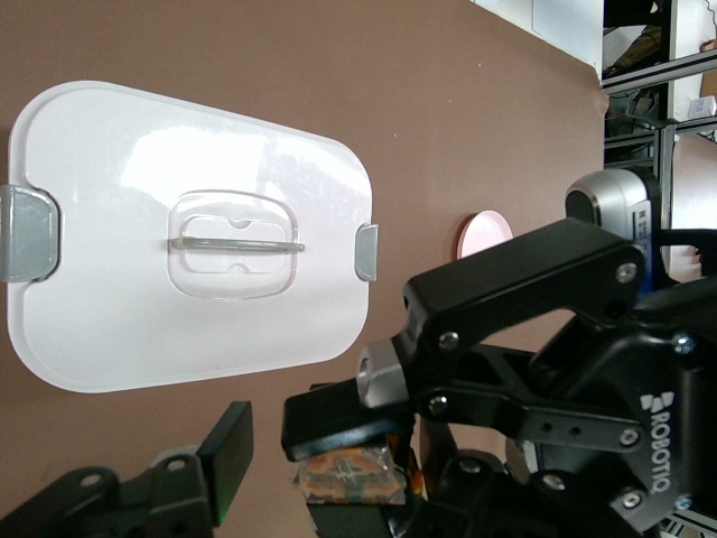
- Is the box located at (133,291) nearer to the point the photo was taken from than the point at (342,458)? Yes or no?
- no
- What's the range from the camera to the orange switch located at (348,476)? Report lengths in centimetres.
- 12.1 centimetres
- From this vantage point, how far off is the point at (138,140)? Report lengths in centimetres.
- 33.4 centimetres
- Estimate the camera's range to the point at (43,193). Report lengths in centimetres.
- 29.7 centimetres
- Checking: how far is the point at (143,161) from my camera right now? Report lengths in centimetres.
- 33.8 centimetres
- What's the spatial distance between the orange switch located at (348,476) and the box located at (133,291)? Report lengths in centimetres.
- 28.3 centimetres
